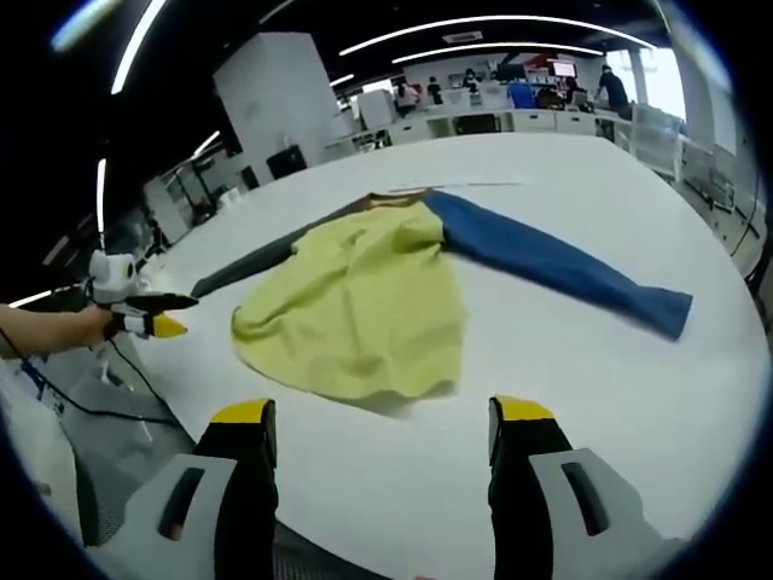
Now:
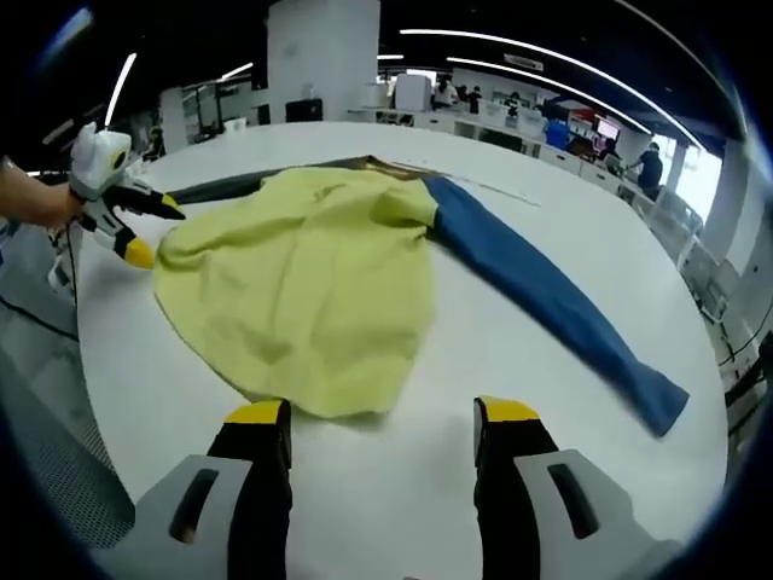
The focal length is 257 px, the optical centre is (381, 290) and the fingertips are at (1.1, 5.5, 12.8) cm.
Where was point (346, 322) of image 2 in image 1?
[407, 334]
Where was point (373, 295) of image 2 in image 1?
[419, 309]
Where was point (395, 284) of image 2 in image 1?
[432, 296]
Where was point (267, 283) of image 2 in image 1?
[340, 325]
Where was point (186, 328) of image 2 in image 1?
[287, 376]
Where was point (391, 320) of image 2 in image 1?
[438, 322]
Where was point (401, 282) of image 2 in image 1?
[435, 292]
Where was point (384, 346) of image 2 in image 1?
[440, 341]
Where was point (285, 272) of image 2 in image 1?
[351, 313]
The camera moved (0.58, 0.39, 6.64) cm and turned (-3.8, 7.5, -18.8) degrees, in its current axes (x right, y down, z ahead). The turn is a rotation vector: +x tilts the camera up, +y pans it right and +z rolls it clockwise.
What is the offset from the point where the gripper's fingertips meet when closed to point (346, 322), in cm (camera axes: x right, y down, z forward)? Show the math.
Same point in image 1: (407, 334)
Lens distortion: too large to triangulate
Depth ~ 15.8 cm
Right of the camera = (x - centre x) * depth / focal length = (346 - 381) * 15.8 / 257 = -2.2 cm
Down from the camera = (y - centre y) * depth / focal length = (322 - 290) * 15.8 / 257 = 2.0 cm
Offset = (right, down, depth) - fingertips = (-2.2, 2.0, 15.8) - (1.1, 5.5, 12.8) = (-3.3, -3.5, 3.0) cm
Between the fingers? no
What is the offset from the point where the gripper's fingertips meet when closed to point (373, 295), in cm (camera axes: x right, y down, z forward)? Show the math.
Same point in image 1: (419, 309)
Lens distortion: small
Without the rotation = (419, 309) rotated by (3.8, -7.5, 18.8) degrees = (380, 298)
Shift in x = 380 - 373 = 7 px, too small to triangulate
Depth ~ 17.8 cm
Right of the camera = (x - centre x) * depth / focal length = (373 - 381) * 17.8 / 257 = -0.6 cm
Down from the camera = (y - centre y) * depth / focal length = (295 - 290) * 17.8 / 257 = 0.3 cm
Offset = (right, down, depth) - fingertips = (-0.6, 0.3, 17.8) - (1.1, 5.5, 12.8) = (-1.7, -5.2, 5.0) cm
Between the fingers? no
